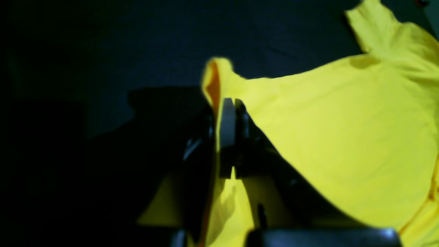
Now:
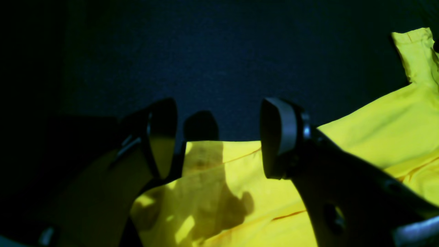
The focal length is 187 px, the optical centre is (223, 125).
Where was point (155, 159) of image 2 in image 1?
on the gripper
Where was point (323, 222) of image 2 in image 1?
on the gripper
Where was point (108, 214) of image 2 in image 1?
on the gripper
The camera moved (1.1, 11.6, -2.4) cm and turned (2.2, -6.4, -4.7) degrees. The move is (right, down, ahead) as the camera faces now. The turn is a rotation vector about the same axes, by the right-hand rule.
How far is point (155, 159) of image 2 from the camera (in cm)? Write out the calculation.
Match in image 1: it moves with the camera, so can't triangulate
Estimated depth ≈ 8.2 cm
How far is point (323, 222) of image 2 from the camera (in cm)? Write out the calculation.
Match in image 1: it moves with the camera, so can't triangulate
Estimated depth ≈ 6.7 cm
